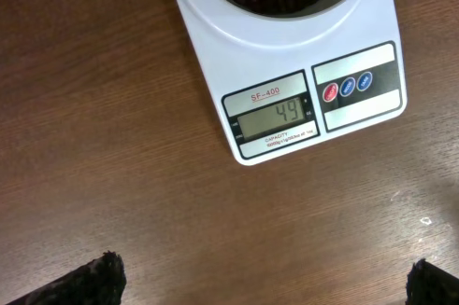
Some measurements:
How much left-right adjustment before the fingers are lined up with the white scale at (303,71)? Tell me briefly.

Something like 2.5 cm to the right.

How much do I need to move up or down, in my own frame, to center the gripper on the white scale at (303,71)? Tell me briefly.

3.7 cm up in the wrist view.

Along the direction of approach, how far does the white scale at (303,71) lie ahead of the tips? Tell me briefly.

Still 17.2 cm.

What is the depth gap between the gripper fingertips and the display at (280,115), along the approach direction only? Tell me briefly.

The display at (280,115): 16.7 cm.

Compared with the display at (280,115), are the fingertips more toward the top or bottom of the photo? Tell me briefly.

The fingertips are nearer the bottom of the photo than the display at (280,115).

